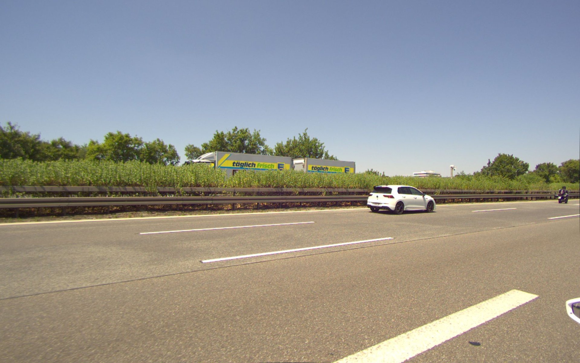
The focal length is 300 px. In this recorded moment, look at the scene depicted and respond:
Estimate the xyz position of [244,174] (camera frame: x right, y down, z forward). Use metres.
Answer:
(-2.48, -0.45, 15.50)

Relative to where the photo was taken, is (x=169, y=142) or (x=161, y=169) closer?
(x=161, y=169)

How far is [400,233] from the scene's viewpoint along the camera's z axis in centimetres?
873

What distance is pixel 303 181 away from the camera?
17.2 metres

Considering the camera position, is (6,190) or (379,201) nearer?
(6,190)

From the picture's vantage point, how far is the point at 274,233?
8278 mm

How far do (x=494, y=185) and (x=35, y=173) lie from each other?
35.2 metres

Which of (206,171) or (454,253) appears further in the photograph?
(206,171)

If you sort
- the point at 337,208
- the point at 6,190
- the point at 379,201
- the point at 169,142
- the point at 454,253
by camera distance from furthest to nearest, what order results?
the point at 169,142, the point at 337,208, the point at 379,201, the point at 6,190, the point at 454,253

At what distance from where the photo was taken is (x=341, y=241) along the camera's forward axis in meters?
7.46

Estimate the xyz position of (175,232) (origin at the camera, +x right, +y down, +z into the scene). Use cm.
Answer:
(-312, 126, 796)

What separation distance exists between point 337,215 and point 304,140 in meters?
31.9

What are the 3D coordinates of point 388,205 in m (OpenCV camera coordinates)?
(4.76, 1.04, 14.67)

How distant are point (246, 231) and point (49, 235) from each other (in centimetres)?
482

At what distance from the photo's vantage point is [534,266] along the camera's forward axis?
5525 millimetres

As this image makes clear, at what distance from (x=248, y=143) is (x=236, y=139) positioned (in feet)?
9.18

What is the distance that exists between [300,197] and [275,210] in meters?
2.32

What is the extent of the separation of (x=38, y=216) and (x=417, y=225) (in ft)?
42.9

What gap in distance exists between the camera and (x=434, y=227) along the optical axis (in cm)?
1014

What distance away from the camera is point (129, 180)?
12.3 m

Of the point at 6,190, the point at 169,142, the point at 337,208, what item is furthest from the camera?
the point at 169,142

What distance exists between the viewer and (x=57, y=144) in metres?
29.2

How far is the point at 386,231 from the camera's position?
8.98 metres
